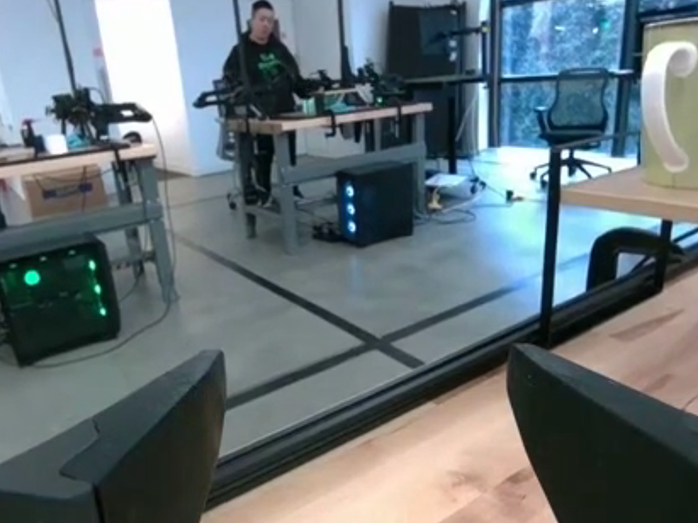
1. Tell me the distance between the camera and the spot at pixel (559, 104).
Roughly 4.51 m
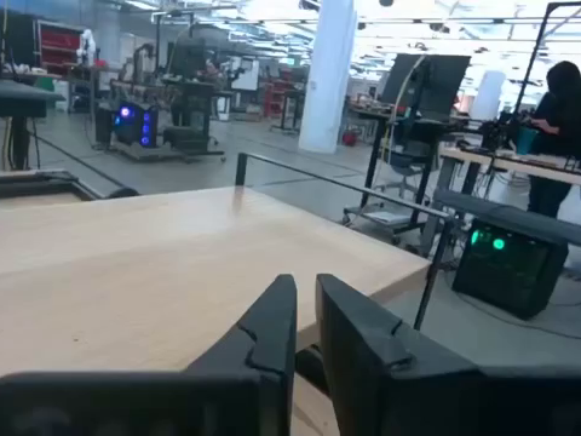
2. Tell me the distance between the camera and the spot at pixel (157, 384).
Roughly 0.03 m
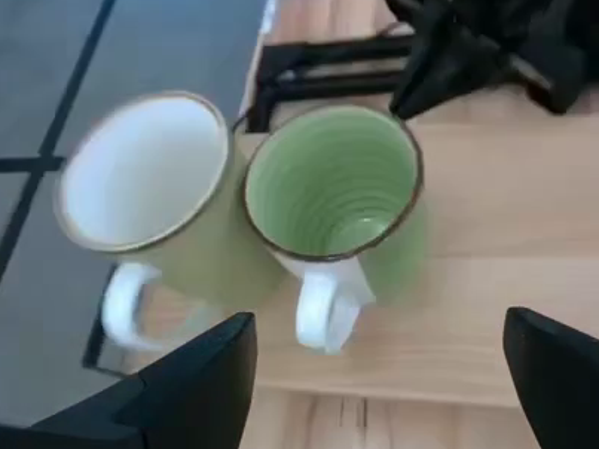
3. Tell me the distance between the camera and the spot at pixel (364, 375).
Roughly 0.28 m
